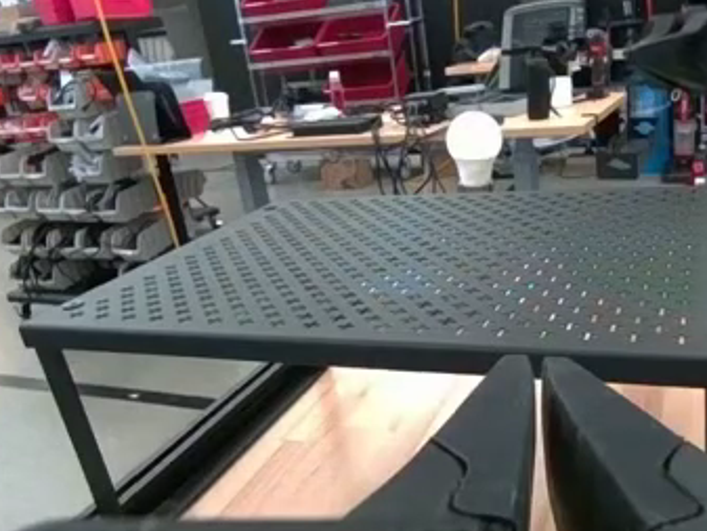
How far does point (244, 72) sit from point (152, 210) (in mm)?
2565

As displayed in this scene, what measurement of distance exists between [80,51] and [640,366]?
9.609 ft

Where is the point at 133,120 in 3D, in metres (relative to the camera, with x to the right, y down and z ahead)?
(-0.816, -0.550, 2.777)

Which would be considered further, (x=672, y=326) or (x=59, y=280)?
(x=59, y=280)

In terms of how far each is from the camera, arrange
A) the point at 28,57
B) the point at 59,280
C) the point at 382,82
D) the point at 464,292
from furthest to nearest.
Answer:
1. the point at 382,82
2. the point at 59,280
3. the point at 28,57
4. the point at 464,292

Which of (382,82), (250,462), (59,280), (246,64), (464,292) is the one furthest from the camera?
(246,64)

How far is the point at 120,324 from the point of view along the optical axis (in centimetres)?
32.4

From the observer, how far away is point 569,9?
8.942 feet

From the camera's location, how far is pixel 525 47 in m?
2.771

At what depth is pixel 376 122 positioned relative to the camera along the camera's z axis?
7.421ft

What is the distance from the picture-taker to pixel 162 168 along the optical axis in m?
2.894

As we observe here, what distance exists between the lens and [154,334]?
0.309 meters

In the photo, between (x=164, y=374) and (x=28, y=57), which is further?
(x=28, y=57)

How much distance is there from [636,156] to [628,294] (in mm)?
1855

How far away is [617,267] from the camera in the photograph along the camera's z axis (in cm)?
28.2

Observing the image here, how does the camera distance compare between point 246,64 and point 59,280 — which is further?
point 246,64

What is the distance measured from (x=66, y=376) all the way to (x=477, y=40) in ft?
15.327

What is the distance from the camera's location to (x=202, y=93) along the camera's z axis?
284.1 cm

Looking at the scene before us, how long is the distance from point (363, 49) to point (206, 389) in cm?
308.4

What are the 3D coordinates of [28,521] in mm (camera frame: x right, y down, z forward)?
(-818, 658, 1900)

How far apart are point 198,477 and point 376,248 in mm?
188

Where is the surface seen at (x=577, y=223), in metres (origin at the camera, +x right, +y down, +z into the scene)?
(0.121, -0.023, 0.352)

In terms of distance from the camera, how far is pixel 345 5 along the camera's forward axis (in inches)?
190.48
